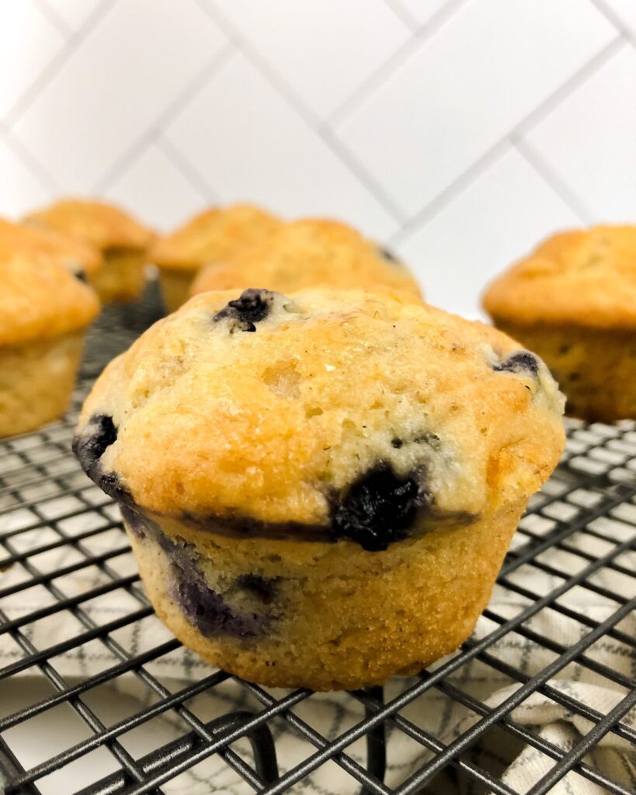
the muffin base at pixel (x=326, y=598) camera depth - 17.1cm.
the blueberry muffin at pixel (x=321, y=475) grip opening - 7.0cm.
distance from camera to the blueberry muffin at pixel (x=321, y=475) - 16.0cm.
